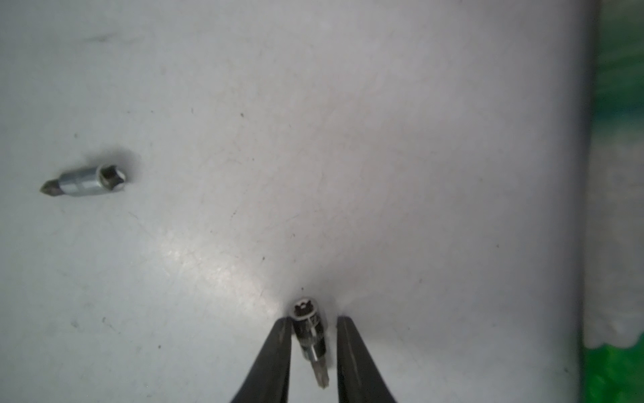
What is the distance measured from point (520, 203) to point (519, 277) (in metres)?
0.028

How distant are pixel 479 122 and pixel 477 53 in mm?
20

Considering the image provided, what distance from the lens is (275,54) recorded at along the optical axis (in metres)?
0.076

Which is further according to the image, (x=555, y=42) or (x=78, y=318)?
(x=78, y=318)

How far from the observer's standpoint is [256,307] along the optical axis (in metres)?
0.095

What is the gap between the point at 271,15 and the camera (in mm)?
74

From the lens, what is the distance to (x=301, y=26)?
2.92 inches

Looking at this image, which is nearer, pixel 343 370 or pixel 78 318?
pixel 343 370

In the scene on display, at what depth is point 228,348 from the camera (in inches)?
3.91

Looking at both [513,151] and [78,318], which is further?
[78,318]

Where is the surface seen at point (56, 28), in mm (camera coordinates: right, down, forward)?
(-89, -56, 78)

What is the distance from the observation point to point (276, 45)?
7.5cm

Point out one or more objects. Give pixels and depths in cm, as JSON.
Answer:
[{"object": "desktop", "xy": [348, 140], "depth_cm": 8.1}]

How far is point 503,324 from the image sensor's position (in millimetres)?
91

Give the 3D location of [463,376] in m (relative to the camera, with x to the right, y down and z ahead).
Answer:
(0.064, 0.070, 0.097)

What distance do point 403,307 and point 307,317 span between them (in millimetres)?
39

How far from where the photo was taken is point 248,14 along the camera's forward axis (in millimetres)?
74

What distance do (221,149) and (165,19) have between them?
1.68 inches
